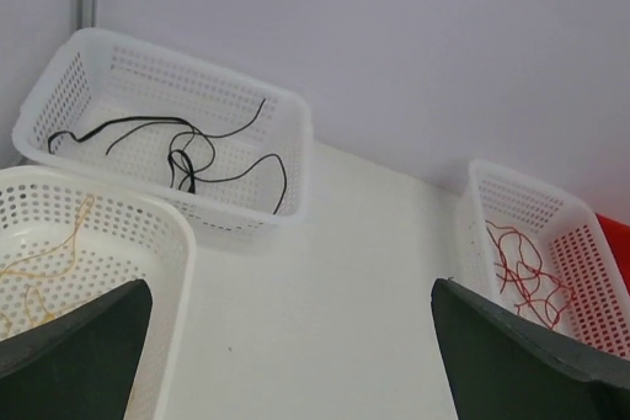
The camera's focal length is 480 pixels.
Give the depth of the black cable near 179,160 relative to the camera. Approx. 71.8 centimetres.
